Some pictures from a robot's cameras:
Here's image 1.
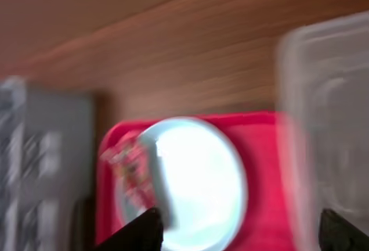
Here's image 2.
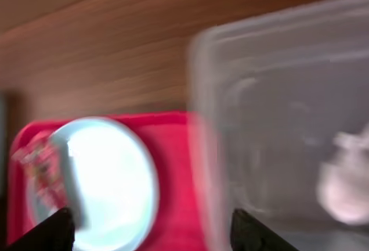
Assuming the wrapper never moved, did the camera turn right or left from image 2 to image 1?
Left.
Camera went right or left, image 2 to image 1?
Left.
